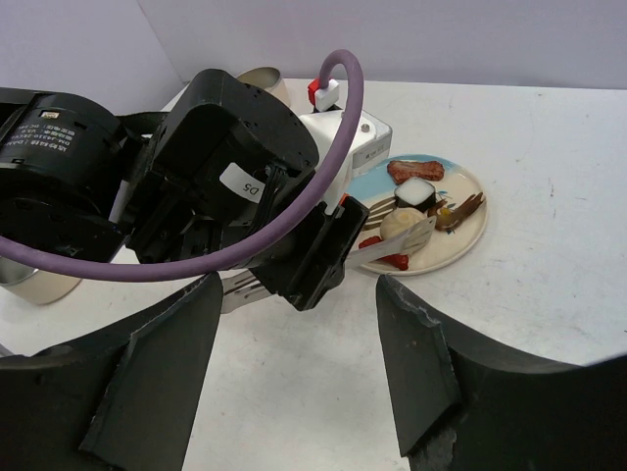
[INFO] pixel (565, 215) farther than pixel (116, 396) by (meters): 0.381
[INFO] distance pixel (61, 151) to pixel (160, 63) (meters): 0.901
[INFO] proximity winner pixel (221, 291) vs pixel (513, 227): pixel (221, 291)
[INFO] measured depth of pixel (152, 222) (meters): 0.208
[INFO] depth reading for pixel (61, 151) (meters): 0.177
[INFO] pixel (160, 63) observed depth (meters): 0.941
